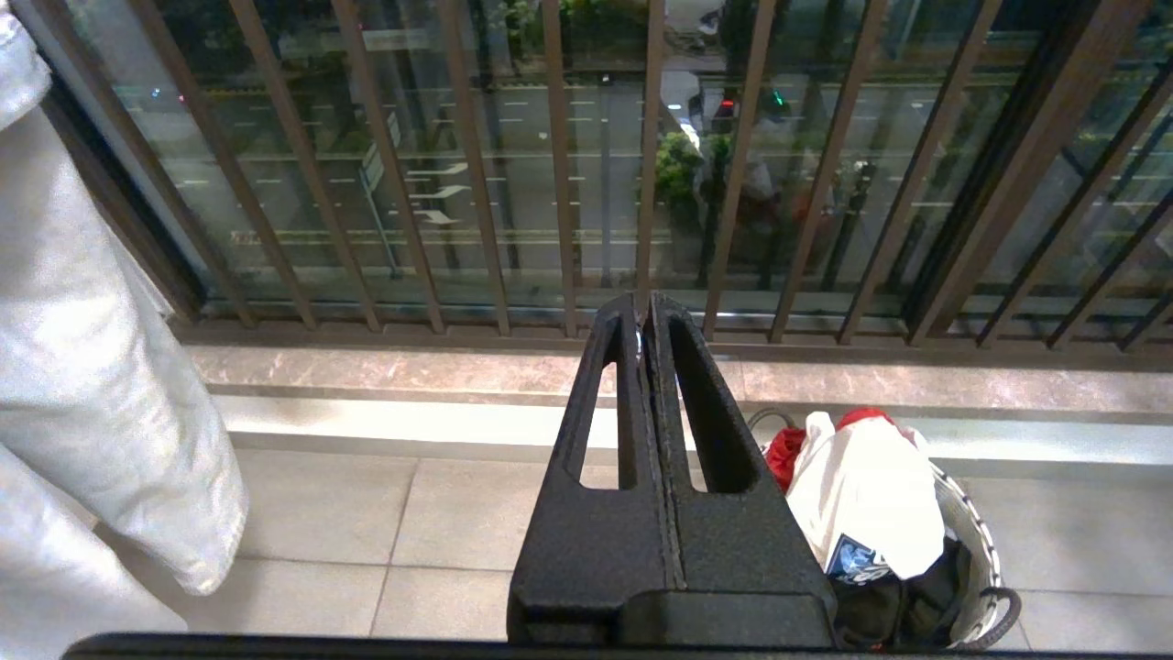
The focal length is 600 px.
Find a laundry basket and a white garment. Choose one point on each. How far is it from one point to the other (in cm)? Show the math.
Laundry basket: at (979, 629), depth ≈ 76.5 cm
White garment: at (861, 496), depth ≈ 76.3 cm
Difference in the image plane ≈ 23.5 cm
Depth difference = 76.5 − 76.3 = 0.2 cm
Distance = √(difference in the image plane² + depth difference²) = √(23.5² + 0.2²) = 23.5 cm
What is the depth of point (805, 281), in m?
1.05
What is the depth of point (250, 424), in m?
1.32
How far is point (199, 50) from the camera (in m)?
0.80
